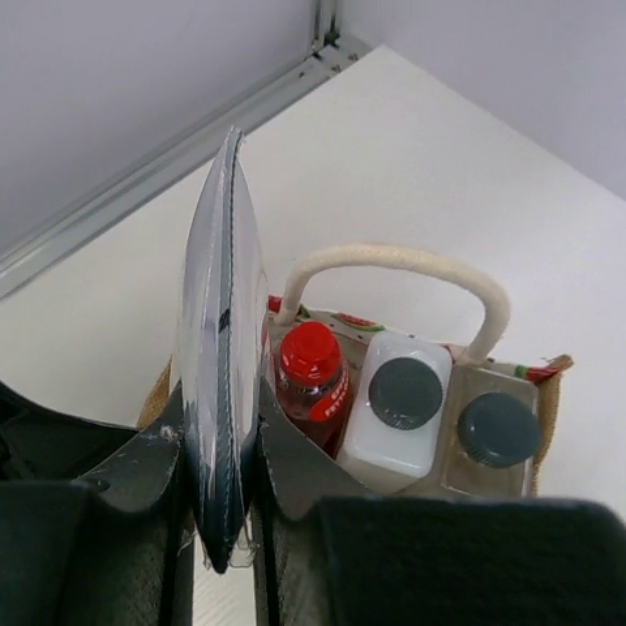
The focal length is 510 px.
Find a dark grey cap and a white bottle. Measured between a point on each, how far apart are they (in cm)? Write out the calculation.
Dark grey cap: pixel (497, 431), depth ≈ 24.2 cm
White bottle: pixel (387, 450), depth ≈ 25.9 cm
Difference across the image ≈ 5.0 cm
Depth difference = 25.9 - 24.2 = 1.7 cm
Distance = sqrt(difference across the image^2 + depth difference^2) = sqrt(5.0^2 + 1.7^2) = 5.3 cm
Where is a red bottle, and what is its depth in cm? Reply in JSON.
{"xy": [312, 372], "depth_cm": 24.5}
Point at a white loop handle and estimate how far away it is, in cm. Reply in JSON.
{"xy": [393, 257], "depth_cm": 20.0}
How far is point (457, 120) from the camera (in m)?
0.560
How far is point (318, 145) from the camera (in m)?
0.560
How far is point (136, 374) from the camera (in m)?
0.460
